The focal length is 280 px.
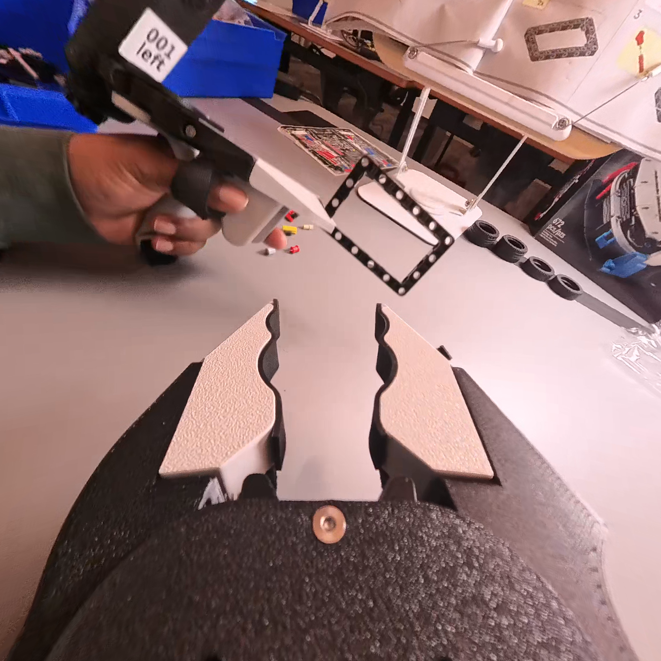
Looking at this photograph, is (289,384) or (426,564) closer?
(426,564)

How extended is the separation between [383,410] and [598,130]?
43.1 cm

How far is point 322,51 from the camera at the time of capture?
166.6cm

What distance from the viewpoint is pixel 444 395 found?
0.265 feet

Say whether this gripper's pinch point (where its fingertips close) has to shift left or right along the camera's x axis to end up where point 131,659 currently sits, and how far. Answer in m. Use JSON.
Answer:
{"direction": "left", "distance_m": 0.026}

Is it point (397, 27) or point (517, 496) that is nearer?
point (517, 496)

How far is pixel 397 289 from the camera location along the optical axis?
0.709 ft

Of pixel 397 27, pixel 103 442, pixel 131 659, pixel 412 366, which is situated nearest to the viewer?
pixel 131 659

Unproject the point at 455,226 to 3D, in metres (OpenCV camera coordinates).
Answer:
(0.203, -0.170, 0.450)

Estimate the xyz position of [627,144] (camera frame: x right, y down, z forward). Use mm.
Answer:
(322, -202, 300)

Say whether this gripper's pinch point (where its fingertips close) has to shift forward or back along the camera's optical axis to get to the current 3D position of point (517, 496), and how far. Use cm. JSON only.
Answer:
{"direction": "back", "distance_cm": 9.5}

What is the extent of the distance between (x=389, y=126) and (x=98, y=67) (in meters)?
2.480

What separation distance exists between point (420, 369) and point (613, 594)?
239mm

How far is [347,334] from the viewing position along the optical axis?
0.255 meters

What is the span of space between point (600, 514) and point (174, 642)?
30.4cm

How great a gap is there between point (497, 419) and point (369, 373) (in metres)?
0.162

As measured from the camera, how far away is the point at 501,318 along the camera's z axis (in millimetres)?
334

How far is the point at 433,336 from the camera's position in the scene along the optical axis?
0.283 meters

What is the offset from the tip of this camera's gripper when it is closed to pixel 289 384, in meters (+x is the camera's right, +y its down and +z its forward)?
(-0.031, 0.055, 0.057)

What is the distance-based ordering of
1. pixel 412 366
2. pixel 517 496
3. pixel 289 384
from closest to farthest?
pixel 517 496
pixel 412 366
pixel 289 384

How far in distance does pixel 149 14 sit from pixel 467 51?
12.75 inches

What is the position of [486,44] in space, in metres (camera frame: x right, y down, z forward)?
(0.169, -0.311, 0.301)

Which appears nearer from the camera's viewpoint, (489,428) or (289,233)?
(489,428)

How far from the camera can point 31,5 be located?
1.244 ft

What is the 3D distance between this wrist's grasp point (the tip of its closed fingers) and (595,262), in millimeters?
548

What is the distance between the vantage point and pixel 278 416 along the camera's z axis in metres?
0.074

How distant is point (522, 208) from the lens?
2275 millimetres
